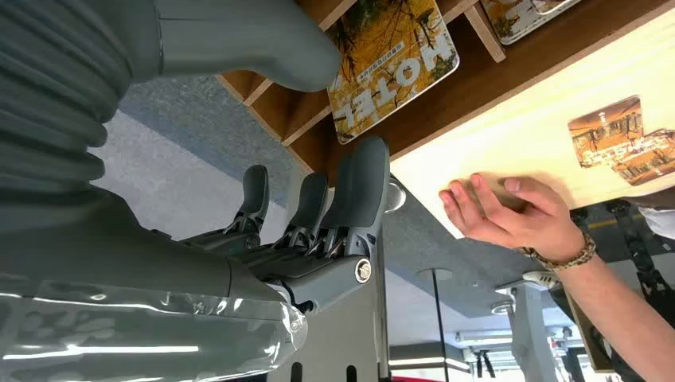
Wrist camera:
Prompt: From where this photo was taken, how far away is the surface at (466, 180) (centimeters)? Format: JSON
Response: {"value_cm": 43.0}

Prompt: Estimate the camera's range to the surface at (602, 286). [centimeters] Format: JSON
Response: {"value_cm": 43.5}

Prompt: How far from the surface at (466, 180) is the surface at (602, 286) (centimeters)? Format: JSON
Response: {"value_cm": 22.3}

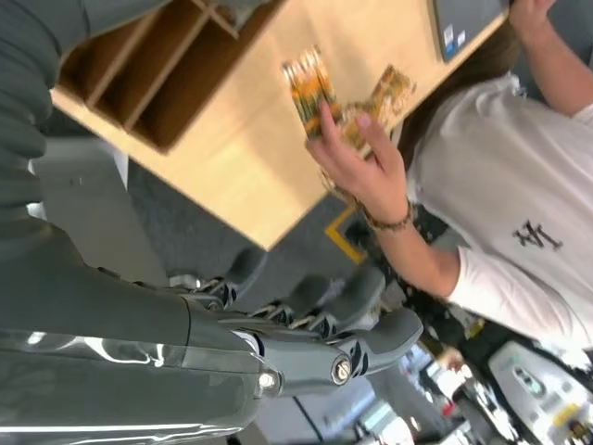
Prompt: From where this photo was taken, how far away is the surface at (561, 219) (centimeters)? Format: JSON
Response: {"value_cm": 67.2}

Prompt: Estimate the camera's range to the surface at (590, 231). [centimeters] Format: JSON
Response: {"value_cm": 64.5}

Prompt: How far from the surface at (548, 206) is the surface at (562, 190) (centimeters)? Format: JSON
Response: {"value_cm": 3.5}

